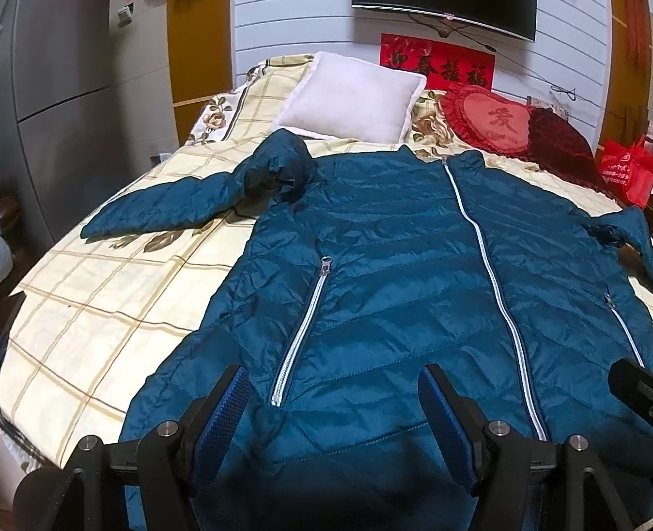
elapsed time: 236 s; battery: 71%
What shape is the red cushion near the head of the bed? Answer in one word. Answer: Heart
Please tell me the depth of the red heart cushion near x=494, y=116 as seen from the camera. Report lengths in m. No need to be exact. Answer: Approximately 0.95 meters
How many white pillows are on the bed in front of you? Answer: There is one white pillow on the bed.
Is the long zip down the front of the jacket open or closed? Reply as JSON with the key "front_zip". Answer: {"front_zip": "closed"}
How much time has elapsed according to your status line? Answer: 236 seconds
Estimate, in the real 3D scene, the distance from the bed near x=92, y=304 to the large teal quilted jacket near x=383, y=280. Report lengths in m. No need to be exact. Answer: Approximately 0.34 meters
